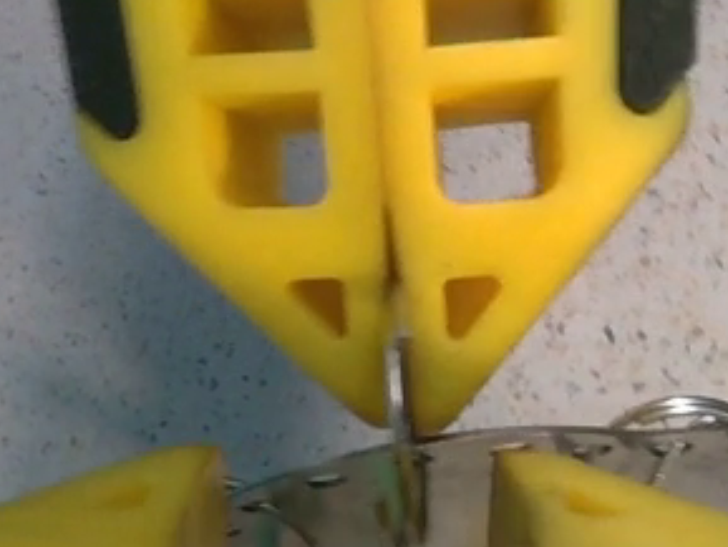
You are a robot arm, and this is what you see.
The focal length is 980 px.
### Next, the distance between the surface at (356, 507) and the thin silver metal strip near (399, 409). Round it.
0.02m

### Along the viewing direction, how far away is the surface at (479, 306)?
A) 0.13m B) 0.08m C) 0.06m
B

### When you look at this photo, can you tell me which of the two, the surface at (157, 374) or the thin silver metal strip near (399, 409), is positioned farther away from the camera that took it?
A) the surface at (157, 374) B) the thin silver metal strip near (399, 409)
A

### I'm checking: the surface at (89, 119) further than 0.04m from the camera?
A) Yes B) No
A

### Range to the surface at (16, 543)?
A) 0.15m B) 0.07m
B

